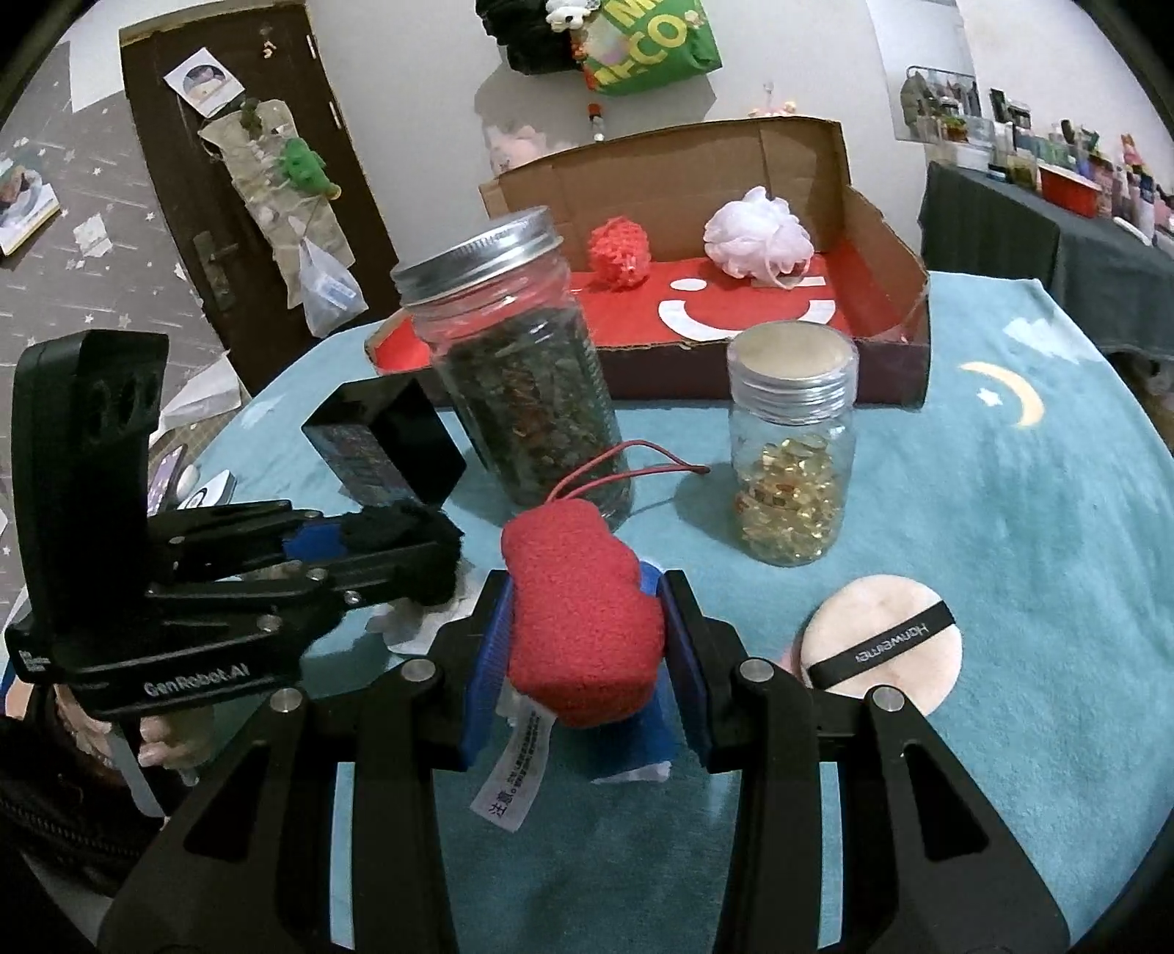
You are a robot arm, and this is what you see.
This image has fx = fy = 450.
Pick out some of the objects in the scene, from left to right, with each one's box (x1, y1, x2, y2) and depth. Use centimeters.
green plush toy: [280, 137, 342, 200]; 99.2 cm
white plastic bag: [299, 238, 368, 338]; 116.6 cm
black box: [302, 374, 466, 506]; 19.9 cm
cardboard box: [369, 117, 930, 407]; 24.5 cm
large glass jar: [393, 208, 630, 527]; 12.7 cm
red pom-pom: [588, 217, 652, 289]; 36.0 cm
white plastic bag: [704, 186, 814, 288]; 30.4 cm
small glass jar: [727, 321, 858, 567]; 10.9 cm

